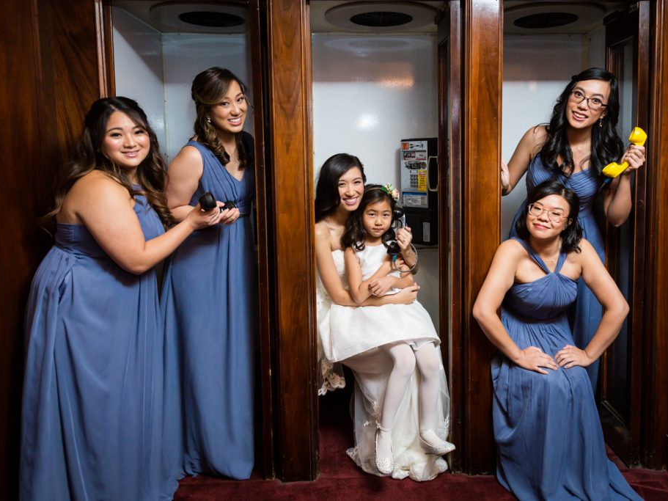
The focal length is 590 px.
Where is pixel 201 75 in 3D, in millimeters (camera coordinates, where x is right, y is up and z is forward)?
(-563, 744, 2532)

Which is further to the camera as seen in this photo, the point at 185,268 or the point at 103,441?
the point at 185,268

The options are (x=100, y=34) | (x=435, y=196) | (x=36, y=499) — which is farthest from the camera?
(x=435, y=196)

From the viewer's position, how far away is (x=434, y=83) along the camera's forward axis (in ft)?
10.6

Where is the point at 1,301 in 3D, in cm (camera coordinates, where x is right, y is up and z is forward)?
(-124, -19, 223)

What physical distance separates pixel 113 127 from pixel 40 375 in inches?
37.5

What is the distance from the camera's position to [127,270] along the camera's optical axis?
2245mm

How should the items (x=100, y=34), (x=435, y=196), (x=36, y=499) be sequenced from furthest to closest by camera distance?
(x=435, y=196)
(x=100, y=34)
(x=36, y=499)

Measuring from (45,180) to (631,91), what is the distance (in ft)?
8.42

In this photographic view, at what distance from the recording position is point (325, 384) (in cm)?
287

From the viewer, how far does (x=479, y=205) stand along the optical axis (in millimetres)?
2513

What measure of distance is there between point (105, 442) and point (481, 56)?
2.12m

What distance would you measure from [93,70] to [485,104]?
5.47 ft

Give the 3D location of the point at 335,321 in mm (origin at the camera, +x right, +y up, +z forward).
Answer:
(7, -332, 2770)

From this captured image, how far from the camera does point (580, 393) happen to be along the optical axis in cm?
242

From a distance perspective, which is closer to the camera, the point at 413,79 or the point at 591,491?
the point at 591,491

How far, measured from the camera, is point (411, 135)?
3317mm

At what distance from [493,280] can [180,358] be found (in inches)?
56.5

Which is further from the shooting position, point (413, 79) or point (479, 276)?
point (413, 79)

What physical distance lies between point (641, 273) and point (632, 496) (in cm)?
94

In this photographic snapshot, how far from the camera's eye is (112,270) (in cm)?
228

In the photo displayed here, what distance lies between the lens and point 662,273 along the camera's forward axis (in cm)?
256

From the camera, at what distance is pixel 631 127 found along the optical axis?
8.72ft
